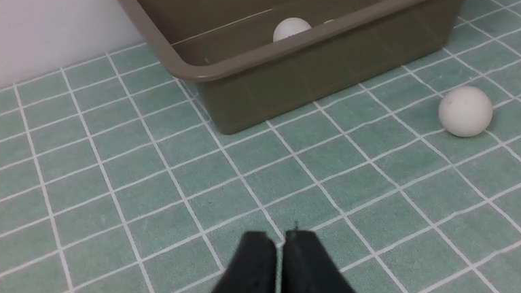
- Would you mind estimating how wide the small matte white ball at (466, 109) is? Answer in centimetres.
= 4.0
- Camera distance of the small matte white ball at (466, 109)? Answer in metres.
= 0.476
